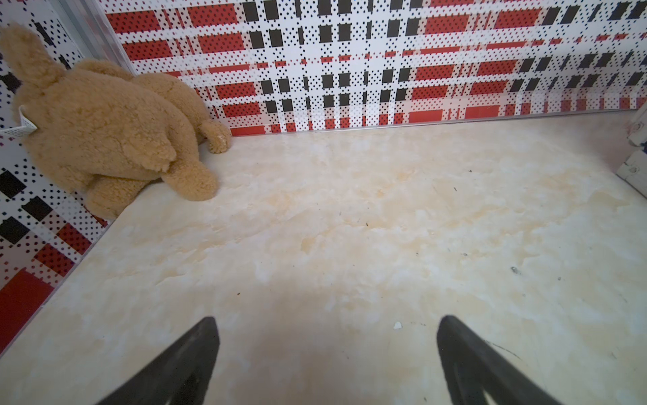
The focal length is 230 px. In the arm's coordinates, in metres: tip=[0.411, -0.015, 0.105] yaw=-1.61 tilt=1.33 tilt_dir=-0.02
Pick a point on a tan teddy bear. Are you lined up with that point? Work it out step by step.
Tan teddy bear: pixel (104, 133)
Going straight down, the gripper lands at: (332, 388)
Error right in the picture ≈ -0.216 m
Error up in the picture ≈ 0.170 m
Picture right, in the arm's axes = (cos(yaw), sin(yaw)) = (cos(-1.61), sin(-1.61)) = (-0.039, -0.999)
Picture up, in the arm's axes = (-sin(yaw), cos(yaw)) = (0.999, -0.039)
Move = error right × picture right + error up × picture up = -0.216 × (-0.039, -0.999) + 0.170 × (0.999, -0.039) = (0.178, 0.209) m
Goal = tip + move = (0.411, -0.015) + (0.178, 0.209) = (0.589, 0.194) m
Distance to move = √(0.178² + 0.209²) = 0.275 m
Lined up (within 0.02 m)? 0.275 ≥ 0.02, so no
